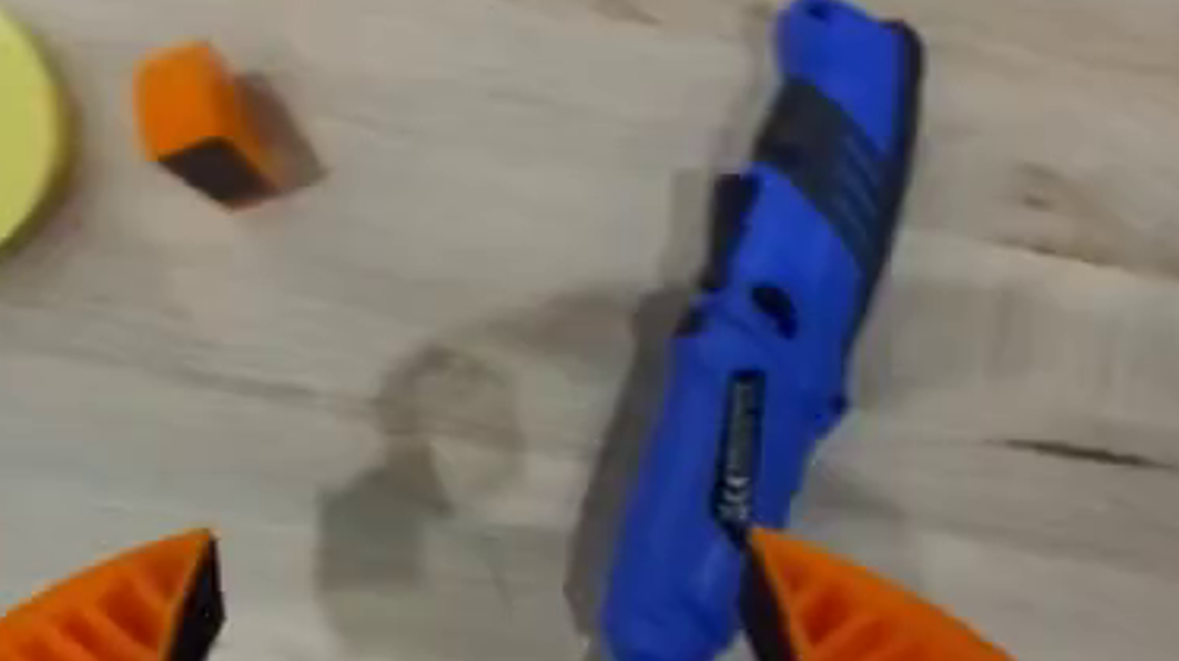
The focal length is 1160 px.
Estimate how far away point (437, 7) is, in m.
0.36
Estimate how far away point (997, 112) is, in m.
0.36
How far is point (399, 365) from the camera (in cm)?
37.1
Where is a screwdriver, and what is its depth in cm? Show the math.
Location: (804, 213)
Edges: (668, 353), (844, 403)
Size in the image = √((844 - 668)² + (403 - 353)²) = 183 px
Actual size ≈ 5.3 cm
Depth = focal length · actual size / size in the image = 1160 · 5.3 / 183 = 33.6 cm
